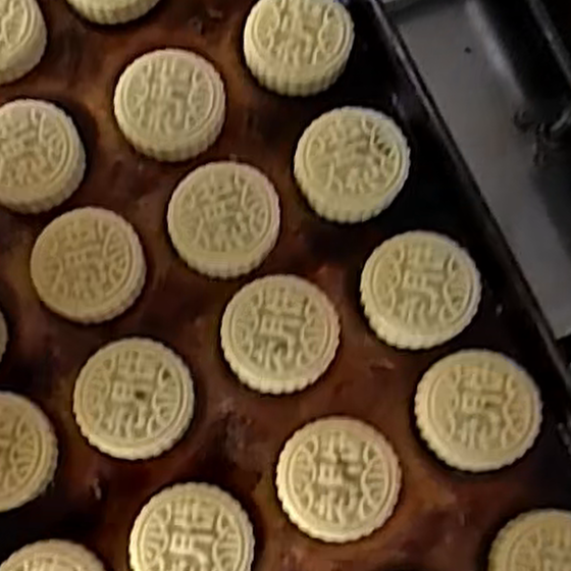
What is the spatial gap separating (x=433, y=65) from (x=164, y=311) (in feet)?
0.912

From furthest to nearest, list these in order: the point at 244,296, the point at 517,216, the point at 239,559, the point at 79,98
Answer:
the point at 517,216, the point at 79,98, the point at 244,296, the point at 239,559

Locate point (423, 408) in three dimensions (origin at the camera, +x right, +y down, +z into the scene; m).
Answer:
(0.084, 0.076, 0.489)

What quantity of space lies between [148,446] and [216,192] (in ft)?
0.545

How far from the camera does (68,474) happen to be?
1.616ft

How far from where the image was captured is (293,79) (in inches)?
21.51

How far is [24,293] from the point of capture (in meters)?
0.514

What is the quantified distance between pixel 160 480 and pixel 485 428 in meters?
0.203

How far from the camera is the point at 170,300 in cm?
53.0

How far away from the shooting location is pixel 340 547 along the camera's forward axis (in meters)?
0.482

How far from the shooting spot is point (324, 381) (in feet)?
1.661

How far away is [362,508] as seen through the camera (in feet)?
1.525

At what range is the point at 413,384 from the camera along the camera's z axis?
0.510 m

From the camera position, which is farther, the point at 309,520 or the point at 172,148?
the point at 172,148

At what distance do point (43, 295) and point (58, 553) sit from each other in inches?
6.25

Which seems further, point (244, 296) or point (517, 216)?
point (517, 216)

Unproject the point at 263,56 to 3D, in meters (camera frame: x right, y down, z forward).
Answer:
(-0.015, -0.152, 0.541)

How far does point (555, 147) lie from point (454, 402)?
0.214 metres

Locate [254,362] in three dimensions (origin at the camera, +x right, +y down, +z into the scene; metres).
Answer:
(-0.019, 0.048, 0.488)

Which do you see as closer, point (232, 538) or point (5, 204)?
point (232, 538)

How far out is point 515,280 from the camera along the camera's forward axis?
50.1 centimetres

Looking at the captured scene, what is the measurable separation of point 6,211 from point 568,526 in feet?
1.333

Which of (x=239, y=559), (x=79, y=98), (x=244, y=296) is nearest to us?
(x=239, y=559)
